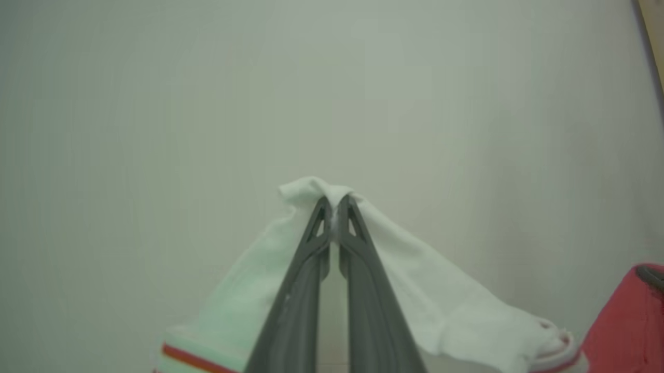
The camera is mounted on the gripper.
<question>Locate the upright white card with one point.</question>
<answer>I can't spot any upright white card.</answer>
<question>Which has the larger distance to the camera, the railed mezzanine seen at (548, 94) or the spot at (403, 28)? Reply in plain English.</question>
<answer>I don't see any railed mezzanine in this image.</answer>
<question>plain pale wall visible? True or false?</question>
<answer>True.</answer>
